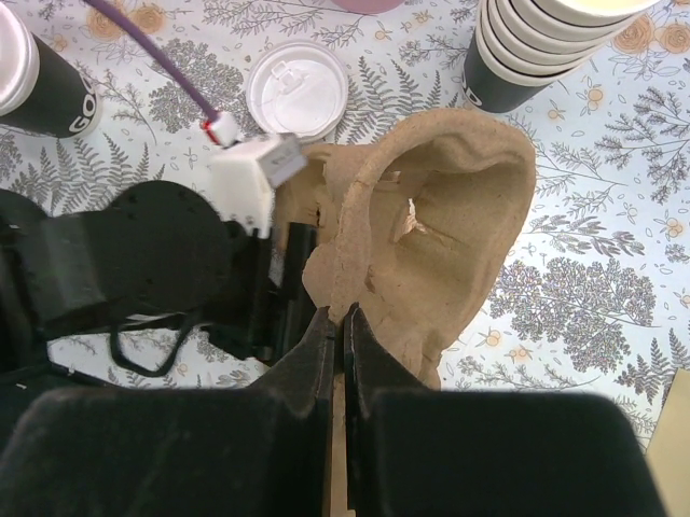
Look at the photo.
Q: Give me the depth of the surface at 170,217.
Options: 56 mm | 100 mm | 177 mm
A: 177 mm
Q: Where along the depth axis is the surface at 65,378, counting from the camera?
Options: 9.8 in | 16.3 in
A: 16.3 in
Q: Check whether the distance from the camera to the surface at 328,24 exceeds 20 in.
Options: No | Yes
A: No
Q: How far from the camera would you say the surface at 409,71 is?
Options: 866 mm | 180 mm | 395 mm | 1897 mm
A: 395 mm
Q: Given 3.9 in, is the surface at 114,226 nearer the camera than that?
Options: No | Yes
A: No
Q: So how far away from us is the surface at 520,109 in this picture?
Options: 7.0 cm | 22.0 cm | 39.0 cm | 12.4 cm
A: 39.0 cm
